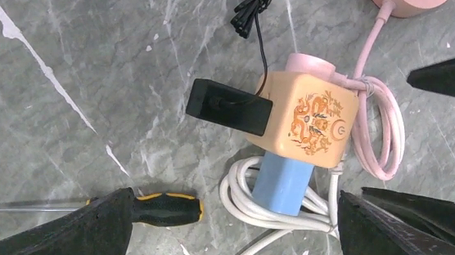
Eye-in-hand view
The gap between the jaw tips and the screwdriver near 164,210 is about 13 centimeters.
